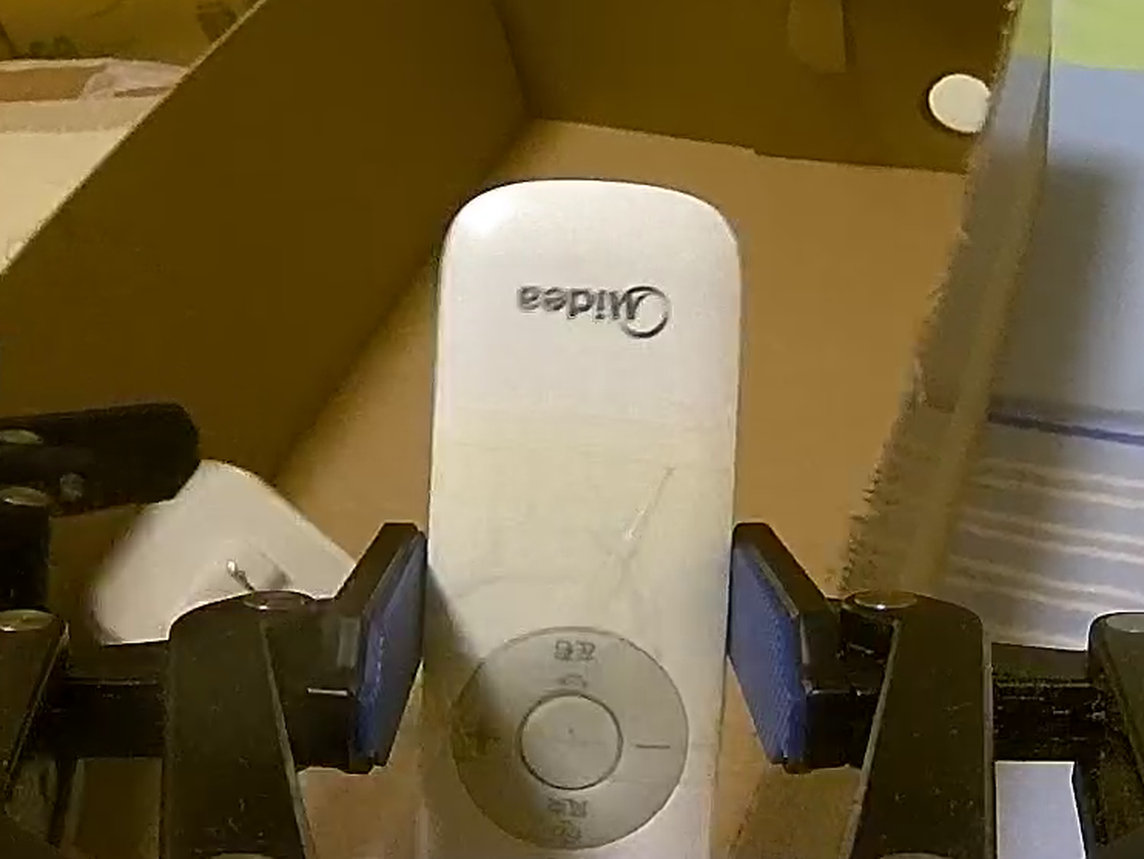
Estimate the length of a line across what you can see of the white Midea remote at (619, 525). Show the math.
True size: about 3.6 cm
Opposite edges: (429, 516), (733, 531)
Size in the image = sqrt((733 - 429)^2 + (531 - 516)^2) = 304 px
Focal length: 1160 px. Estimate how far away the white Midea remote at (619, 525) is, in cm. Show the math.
Depth = focal length * true size / size in the image = 1160 * 3.6 / 304 = 13.7 cm
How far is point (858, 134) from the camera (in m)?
0.397
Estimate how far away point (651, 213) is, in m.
0.144
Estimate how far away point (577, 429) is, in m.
0.137
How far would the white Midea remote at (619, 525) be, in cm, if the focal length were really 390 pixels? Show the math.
Depth = focal length * true size / size in the image = 390 * 3.6 / 304 = 4.6 cm
